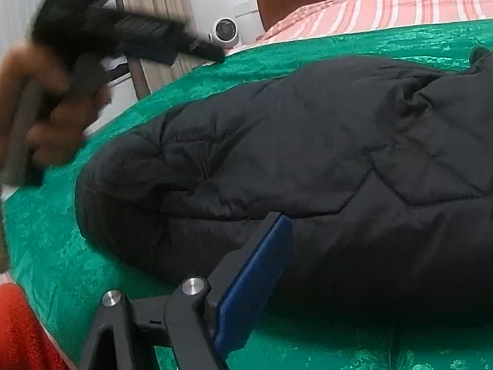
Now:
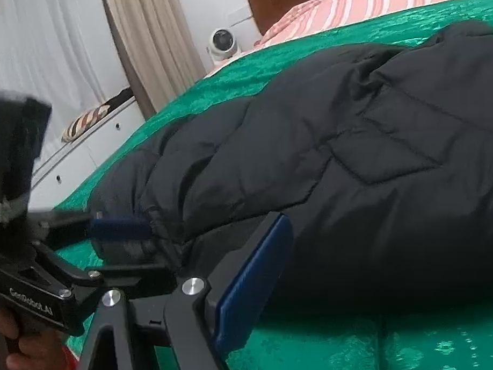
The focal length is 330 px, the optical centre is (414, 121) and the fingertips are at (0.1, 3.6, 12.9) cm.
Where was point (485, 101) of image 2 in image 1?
out of view
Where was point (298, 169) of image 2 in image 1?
[333, 177]
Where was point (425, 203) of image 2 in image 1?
[470, 231]
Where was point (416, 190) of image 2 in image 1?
[462, 217]
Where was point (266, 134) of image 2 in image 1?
[292, 137]
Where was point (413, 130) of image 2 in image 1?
[458, 157]
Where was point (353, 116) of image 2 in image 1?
[396, 132]
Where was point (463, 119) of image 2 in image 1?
out of view
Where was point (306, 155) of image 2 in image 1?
[344, 164]
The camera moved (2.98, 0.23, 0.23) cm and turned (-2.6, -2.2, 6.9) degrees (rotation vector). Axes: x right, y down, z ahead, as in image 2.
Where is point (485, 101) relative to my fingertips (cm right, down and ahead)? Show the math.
Same point in image 1: out of view, so can't triangulate
Depth ≈ 16.7 cm
Right of the camera = (x − centre x) × depth / focal length = (485 − 414) × 16.7 / 330 = 3.6 cm
Down from the camera = (y − centre y) × depth / focal length = (101 − 121) × 16.7 / 330 = -1.0 cm
Offset = (right, down, depth) − fingertips = (3.6, -1.0, 16.7) − (0.1, 3.6, 12.9) = (3.5, -4.6, 3.8) cm
Between the fingers? no
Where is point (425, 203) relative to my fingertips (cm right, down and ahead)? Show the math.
Same point in image 1: (470, 231)
Lens distortion: small
Without the rotation = (470, 231) rotated by (2.6, 2.2, -6.9) degrees = (494, 207)
Parallax in x = 494 − 425 = 69 px
Pixels from centre = 494 − 414 = 80 px
Depth = (focal length × move right − pixels from centre × move ahead) / parallax = (330 × 2.98 − 80 × 0.23) / 69 = (983.4 − 18.4) / 69 = 965 / 69 = 14.0 cm
Right of the camera = (x − centre x) × depth / focal length = (425 − 414) × 14.0 / 330 = 0.5 cm
Down from the camera = (y − centre y) × depth / focal length = (203 − 121) × 14.0 / 330 = 3.5 cm
Offset = (right, down, depth) − fingertips = (0.5, 3.5, 14.0) − (0.1, 3.6, 12.9) = (0.4, -0.1, 1.1) cm
Between the fingers? maybe
